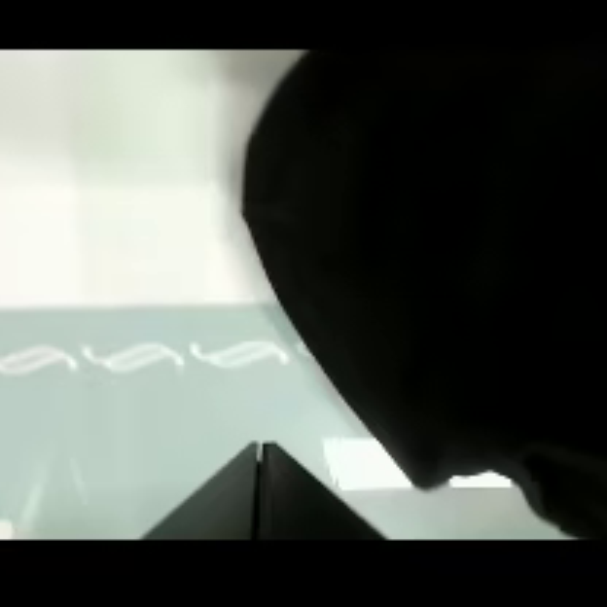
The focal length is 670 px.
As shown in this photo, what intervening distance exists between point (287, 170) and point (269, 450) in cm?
8.5

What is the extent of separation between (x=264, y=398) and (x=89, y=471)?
2.91 inches

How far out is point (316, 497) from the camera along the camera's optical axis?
0.151 m

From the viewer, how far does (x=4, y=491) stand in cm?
24.7

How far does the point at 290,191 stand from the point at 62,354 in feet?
0.321

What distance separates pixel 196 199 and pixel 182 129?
0.074 ft

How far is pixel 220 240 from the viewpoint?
0.224 m

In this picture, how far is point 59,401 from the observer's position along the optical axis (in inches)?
9.30

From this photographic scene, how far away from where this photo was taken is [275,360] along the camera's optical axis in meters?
0.245

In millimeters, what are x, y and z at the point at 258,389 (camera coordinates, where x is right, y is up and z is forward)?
(-17, -32, 248)

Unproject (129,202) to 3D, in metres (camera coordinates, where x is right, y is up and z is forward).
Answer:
(-0.056, 0.033, 0.214)

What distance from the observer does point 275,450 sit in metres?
0.185

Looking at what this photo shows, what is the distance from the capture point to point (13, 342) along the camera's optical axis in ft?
0.740

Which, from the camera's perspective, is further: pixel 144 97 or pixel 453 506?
pixel 453 506

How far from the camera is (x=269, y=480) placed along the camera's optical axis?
165 mm

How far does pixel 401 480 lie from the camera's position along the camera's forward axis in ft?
0.908

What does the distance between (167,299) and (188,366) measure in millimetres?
27

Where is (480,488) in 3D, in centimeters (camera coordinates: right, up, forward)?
(7.4, -7.8, 28.6)

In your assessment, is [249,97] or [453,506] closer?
[249,97]

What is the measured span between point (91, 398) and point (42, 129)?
9.5 centimetres
